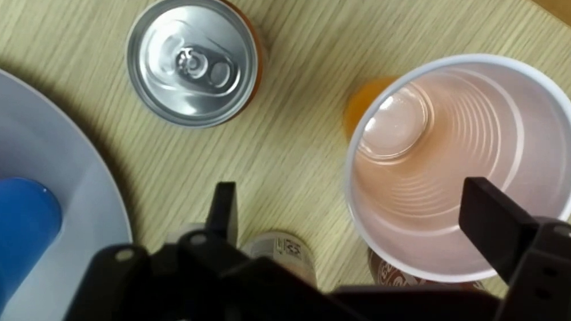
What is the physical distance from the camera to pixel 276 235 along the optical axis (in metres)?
0.285

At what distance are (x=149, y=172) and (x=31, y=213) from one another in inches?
2.99

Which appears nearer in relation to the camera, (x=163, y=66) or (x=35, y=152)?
(x=163, y=66)

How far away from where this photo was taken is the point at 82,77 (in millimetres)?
270

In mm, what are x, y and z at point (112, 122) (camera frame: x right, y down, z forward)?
(-117, -26, 280)

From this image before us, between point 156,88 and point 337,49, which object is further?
point 337,49

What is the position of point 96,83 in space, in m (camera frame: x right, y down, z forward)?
(-0.125, -0.051, 0.272)

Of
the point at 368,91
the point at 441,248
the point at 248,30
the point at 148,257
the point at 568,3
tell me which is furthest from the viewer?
the point at 568,3

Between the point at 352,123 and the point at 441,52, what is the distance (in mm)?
75

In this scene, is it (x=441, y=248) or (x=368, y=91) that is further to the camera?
(x=368, y=91)

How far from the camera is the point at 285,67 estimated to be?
27.1 cm

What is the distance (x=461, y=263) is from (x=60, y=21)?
26.7 cm

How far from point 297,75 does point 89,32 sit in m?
0.136

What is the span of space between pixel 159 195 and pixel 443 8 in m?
0.224

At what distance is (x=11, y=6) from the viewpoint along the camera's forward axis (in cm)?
25.8

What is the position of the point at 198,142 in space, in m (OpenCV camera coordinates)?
(-0.060, -0.012, 0.285)

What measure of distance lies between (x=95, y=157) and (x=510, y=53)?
27.9 centimetres

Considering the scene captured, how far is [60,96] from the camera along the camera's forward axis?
0.899ft

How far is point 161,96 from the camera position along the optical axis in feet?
0.558

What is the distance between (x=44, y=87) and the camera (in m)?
0.272

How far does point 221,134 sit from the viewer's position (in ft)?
0.930

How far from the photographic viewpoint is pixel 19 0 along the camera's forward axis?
0.257 meters

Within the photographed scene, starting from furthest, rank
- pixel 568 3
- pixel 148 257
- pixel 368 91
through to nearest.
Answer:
pixel 568 3 → pixel 368 91 → pixel 148 257
